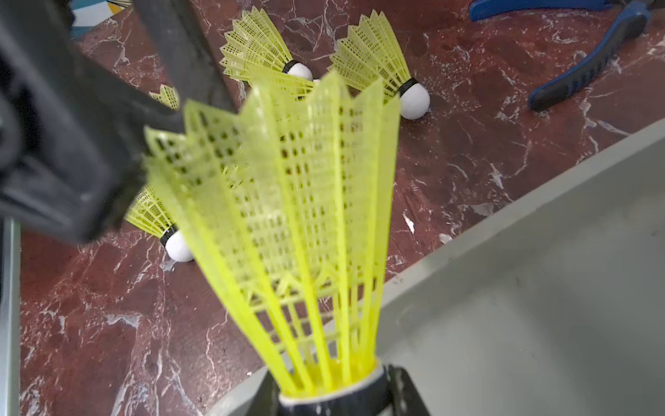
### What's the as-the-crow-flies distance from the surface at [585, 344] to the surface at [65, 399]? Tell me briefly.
Approximately 33.0 cm.

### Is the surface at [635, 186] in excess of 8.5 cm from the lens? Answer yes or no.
yes

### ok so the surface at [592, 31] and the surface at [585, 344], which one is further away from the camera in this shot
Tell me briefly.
The surface at [592, 31], it's more distant.

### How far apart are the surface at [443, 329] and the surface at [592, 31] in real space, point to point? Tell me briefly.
Approximately 25.3 cm.

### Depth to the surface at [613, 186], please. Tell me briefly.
The camera is 19.1 cm from the surface at [613, 186].

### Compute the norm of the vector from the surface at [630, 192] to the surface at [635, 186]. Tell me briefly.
roughly 0.5 cm

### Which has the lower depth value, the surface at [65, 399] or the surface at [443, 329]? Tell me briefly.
The surface at [443, 329] is closer.

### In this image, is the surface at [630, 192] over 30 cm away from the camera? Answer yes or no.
no

